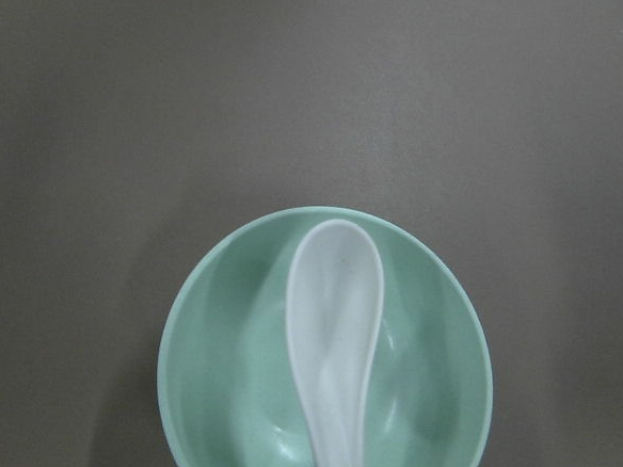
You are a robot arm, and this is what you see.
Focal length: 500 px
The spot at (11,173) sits 24.5 cm from the camera.
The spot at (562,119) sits 34.3 cm from the camera.
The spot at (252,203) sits 26.9 cm from the camera.
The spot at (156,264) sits 24.6 cm from the camera.
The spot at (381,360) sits 24.2 cm from the camera.
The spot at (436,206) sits 29.6 cm from the camera.
